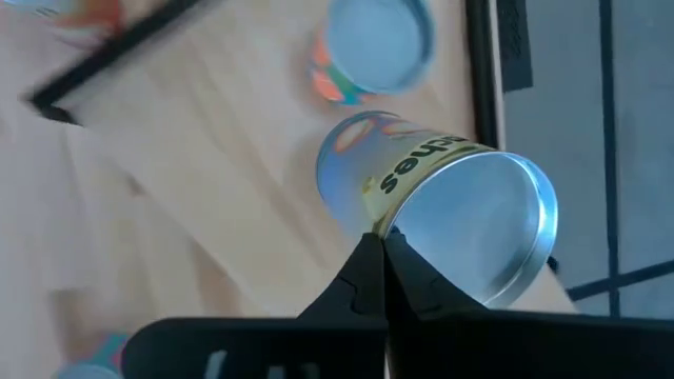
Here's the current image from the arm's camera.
[request] Which has the lower depth value, the spot at pixel (x=25, y=281) or the spot at pixel (x=635, y=55)?
[reply] the spot at pixel (x=25, y=281)
[request] i need the depth for the spot at pixel (x=97, y=194)
[reply] 33 cm
[request] I'd like the distance from the camera to the spot at pixel (x=648, y=237).
[reply] 172 cm
[request] Quick one: depth of the spot at pixel (x=388, y=275)?
[reply] 8 cm
[request] I'd like the distance from the camera to the spot at pixel (x=223, y=57).
[reply] 21 cm
[request] Camera distance of the spot at pixel (x=622, y=192)?
[reply] 163 cm
[request] How far is the spot at pixel (x=635, y=55) away from the spot at pixel (x=25, y=281)?
[reply] 217 cm
[request] What is the distance between the spot at pixel (x=223, y=57) and the spot at pixel (x=388, y=275), measured point to point?
[reply] 19 cm
